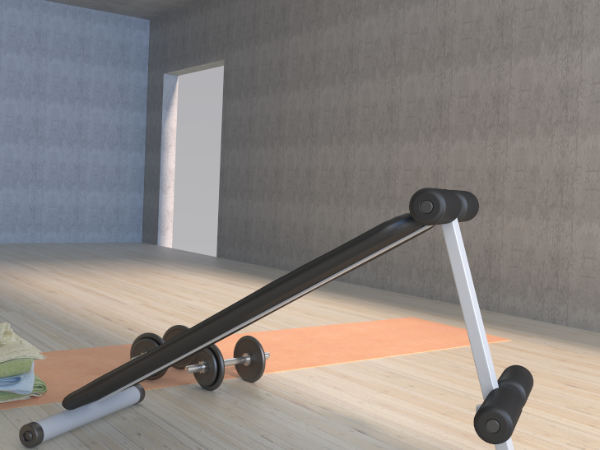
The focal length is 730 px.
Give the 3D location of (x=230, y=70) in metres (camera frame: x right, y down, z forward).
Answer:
(-0.71, -1.58, 7.43)

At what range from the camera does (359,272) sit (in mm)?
5801

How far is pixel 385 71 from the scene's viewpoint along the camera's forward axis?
18.3 ft

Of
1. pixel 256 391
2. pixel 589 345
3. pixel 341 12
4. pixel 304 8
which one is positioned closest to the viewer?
pixel 256 391

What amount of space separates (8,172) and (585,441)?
7.34m

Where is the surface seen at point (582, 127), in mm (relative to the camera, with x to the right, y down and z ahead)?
(1636, -563, 4213)

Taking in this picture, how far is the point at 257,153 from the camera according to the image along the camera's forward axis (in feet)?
23.0

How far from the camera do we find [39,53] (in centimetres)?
829

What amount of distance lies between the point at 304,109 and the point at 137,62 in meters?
3.43

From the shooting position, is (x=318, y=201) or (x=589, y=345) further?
(x=318, y=201)

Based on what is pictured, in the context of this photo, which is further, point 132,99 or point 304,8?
point 132,99

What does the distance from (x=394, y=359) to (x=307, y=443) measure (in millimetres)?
1196

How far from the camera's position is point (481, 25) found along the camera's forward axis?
15.8ft

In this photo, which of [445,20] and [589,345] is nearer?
[589,345]

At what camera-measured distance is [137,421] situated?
225cm

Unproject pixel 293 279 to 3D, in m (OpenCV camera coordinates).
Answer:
(-0.02, 0.13, 1.74)

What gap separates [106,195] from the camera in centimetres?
886

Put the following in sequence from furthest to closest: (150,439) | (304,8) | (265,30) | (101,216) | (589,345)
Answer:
(101,216), (265,30), (304,8), (589,345), (150,439)

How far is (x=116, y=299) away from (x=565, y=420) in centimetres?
295

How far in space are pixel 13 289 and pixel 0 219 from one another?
370 cm

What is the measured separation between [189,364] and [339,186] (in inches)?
132

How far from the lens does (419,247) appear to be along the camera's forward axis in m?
5.26

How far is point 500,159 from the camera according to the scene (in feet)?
15.4
